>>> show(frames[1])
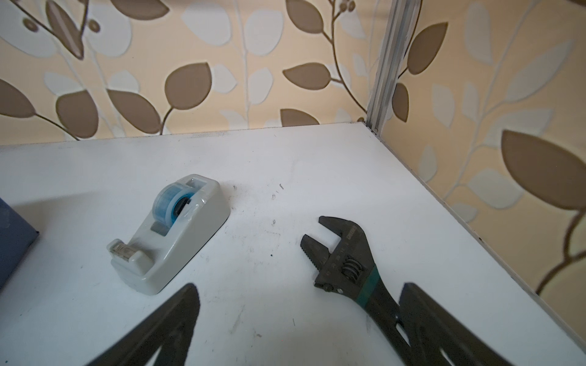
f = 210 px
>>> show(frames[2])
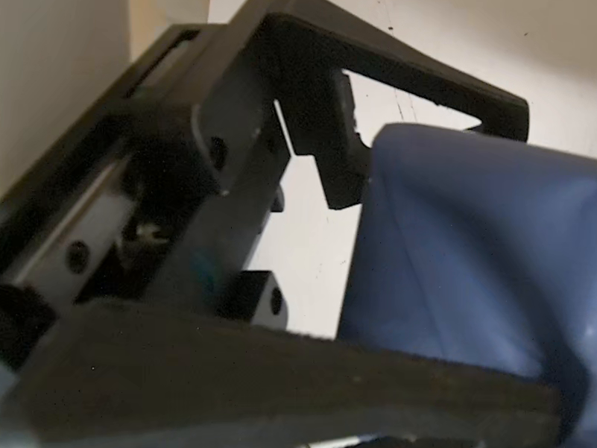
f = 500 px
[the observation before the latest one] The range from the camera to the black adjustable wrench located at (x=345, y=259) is 21.3 cm.
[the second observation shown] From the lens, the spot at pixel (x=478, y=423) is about 7.9 cm away.
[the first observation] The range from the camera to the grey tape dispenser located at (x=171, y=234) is 20.5 cm.
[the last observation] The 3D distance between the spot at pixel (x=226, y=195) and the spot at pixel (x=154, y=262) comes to 2.6 cm.
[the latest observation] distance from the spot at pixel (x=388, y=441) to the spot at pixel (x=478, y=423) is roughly 2.5 cm
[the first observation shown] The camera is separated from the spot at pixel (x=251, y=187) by 31.6 cm.
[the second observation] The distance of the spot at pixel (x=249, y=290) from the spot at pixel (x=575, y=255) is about 9.3 cm.
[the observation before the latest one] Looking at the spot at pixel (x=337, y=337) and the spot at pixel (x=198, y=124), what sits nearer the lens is the spot at pixel (x=337, y=337).
